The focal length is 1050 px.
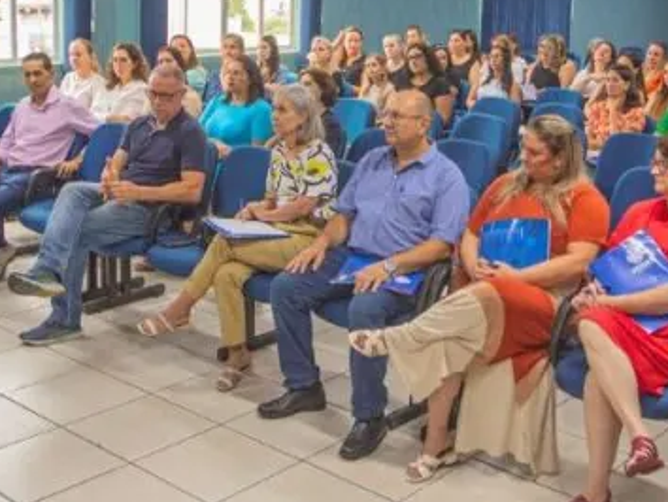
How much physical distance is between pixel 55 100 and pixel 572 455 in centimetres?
325

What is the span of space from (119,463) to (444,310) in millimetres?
1197

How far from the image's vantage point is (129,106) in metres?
6.25

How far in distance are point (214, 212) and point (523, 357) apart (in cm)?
187

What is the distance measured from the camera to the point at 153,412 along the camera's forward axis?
393 centimetres

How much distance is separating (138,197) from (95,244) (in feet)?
0.97

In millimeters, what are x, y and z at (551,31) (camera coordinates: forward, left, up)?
(14180, -2978, 3004)

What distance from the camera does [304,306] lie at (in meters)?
3.83

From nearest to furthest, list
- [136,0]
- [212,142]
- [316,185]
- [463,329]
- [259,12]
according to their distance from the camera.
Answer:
1. [463,329]
2. [316,185]
3. [212,142]
4. [136,0]
5. [259,12]

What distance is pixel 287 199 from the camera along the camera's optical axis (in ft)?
13.8

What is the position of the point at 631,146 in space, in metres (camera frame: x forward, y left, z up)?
(5.24, -1.49, 0.53)

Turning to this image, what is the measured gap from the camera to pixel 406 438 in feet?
12.3

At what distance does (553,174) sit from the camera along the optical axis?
3478 millimetres

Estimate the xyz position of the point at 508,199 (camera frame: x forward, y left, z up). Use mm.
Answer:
(3561, -593, 178)

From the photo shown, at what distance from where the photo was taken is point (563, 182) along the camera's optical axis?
3502 millimetres

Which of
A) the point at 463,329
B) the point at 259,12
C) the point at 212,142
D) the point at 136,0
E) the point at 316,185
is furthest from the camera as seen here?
the point at 259,12

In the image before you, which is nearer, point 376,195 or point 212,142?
point 376,195

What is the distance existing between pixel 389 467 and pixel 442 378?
0.40 metres

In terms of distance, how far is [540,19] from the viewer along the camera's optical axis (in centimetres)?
1399

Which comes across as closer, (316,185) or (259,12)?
(316,185)

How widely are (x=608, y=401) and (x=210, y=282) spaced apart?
172cm

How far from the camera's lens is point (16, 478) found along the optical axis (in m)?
3.40

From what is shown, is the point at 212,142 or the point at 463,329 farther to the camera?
the point at 212,142
